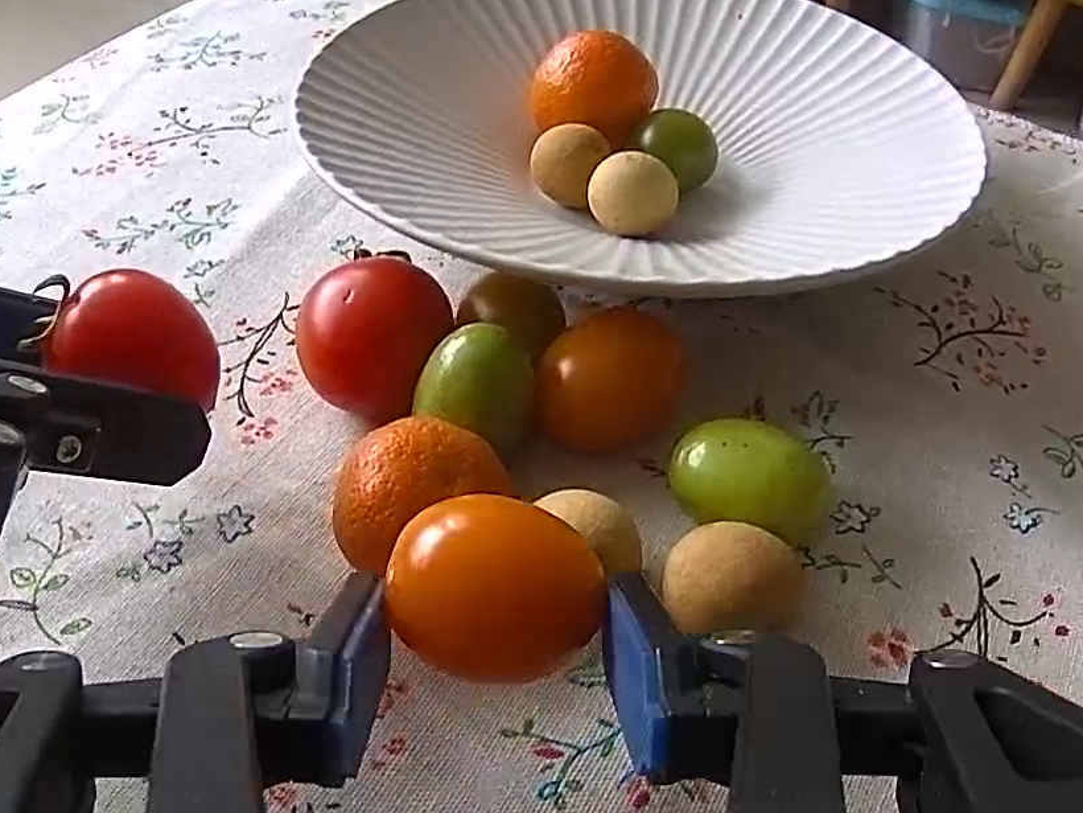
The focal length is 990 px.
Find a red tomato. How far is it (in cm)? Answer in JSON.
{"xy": [373, 320], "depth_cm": 22.1}
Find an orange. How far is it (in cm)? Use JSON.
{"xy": [403, 469], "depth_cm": 18.4}
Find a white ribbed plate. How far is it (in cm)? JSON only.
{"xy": [849, 147], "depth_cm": 28.7}
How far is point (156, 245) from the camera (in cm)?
29.2
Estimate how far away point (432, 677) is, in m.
0.183
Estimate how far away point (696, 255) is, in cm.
24.8
